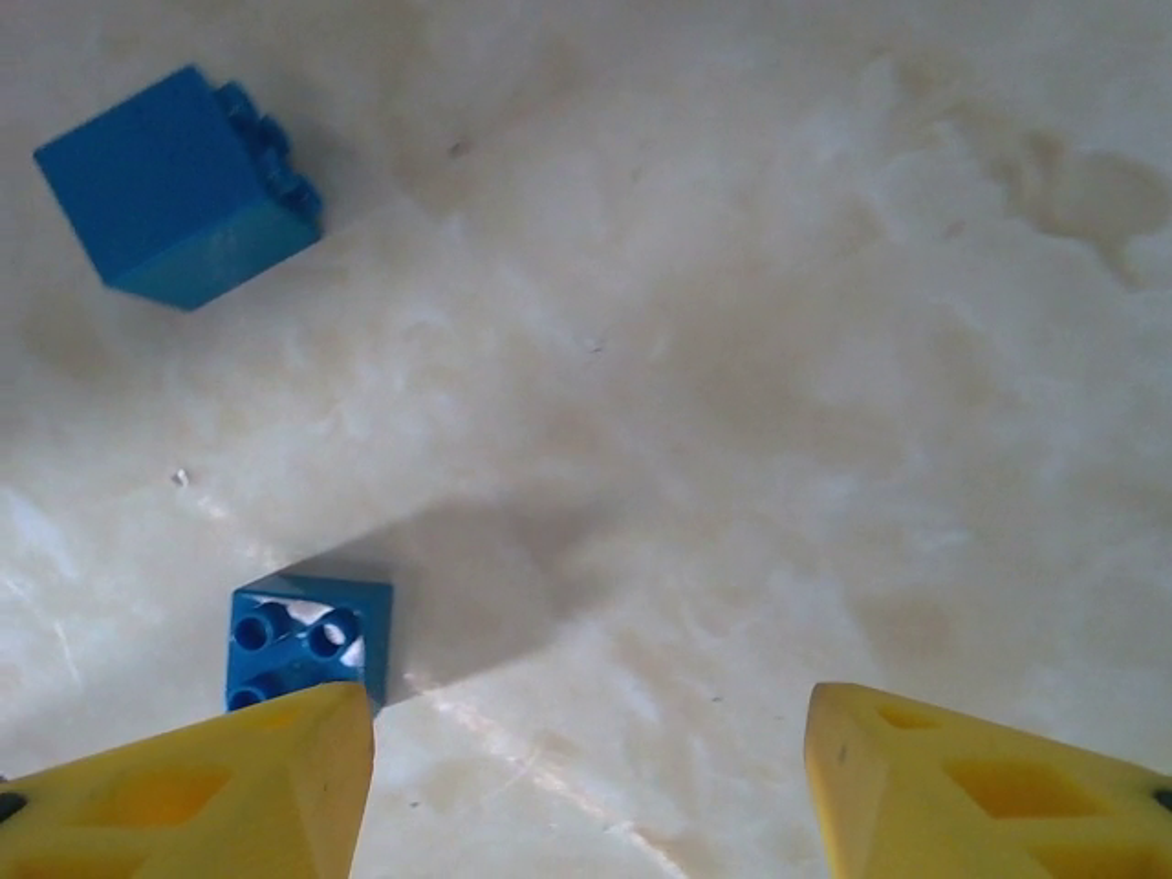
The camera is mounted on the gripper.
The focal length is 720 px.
Q1. need width of the bigger blue brick seen at <178, 184>
I need it in cm.
A1. 4.9

Q2. How far apart, point to point, are the bigger blue brick seen at <178, 184> and the small blue brick seen at <306, 641>? I need it in cm.
A2. 9.9

Q3. What is the depth value of the bigger blue brick seen at <178, 184>? I need it in cm.
A3. 14.6

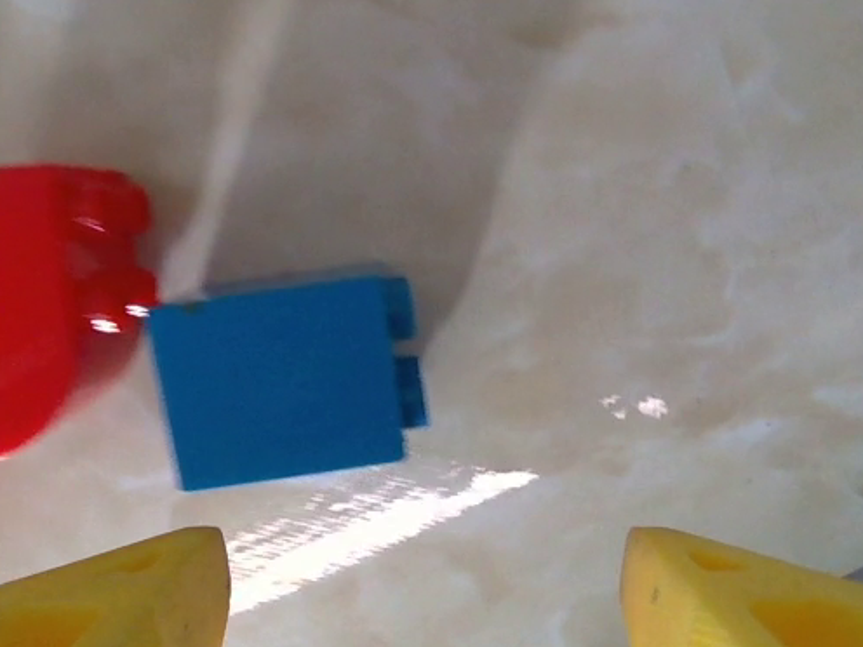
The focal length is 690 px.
Q4. need width of the blue brick seen at <284, 380>
I need it in cm.
A4. 3.2

Q5. How far apart, point to point, are the blue brick seen at <284, 380> and the red brick seen at <32, 296>? I need it in cm.
A5. 4.2

Q6. What is the depth value of the blue brick seen at <284, 380>? I need it in cm.
A6. 11.2

